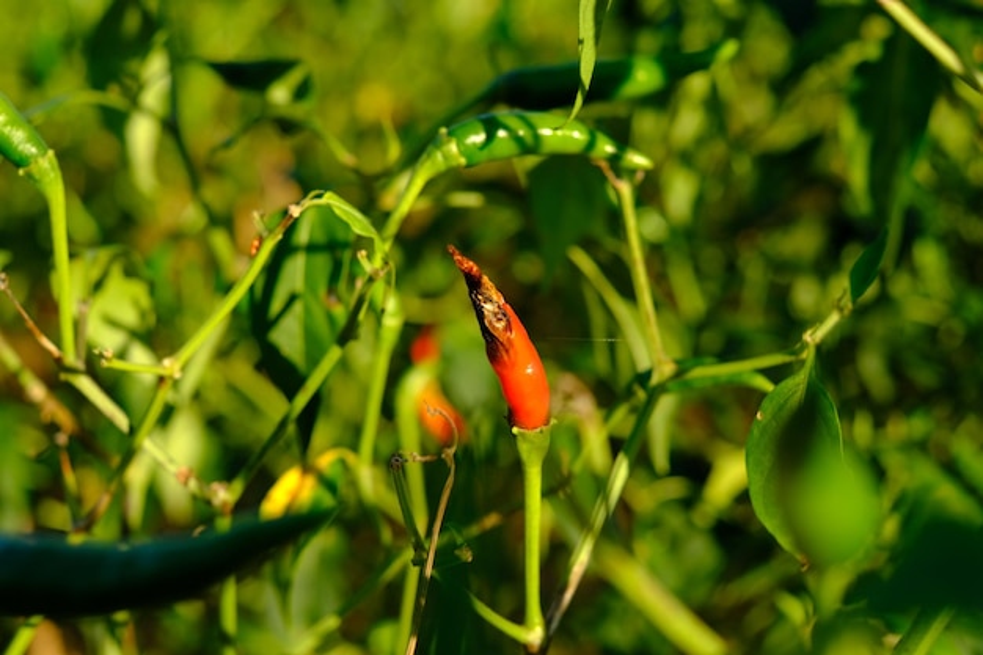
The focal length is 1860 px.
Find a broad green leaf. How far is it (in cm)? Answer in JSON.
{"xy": [889, 128], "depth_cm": 47.9}
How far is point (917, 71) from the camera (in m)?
0.47
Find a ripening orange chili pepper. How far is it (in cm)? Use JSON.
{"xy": [507, 349], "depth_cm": 34.2}
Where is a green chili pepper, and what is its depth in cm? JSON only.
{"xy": [507, 146], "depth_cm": 37.7}
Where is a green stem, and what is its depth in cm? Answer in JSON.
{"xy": [600, 511], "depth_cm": 39.0}
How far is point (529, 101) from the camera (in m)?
0.41
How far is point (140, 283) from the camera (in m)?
0.46
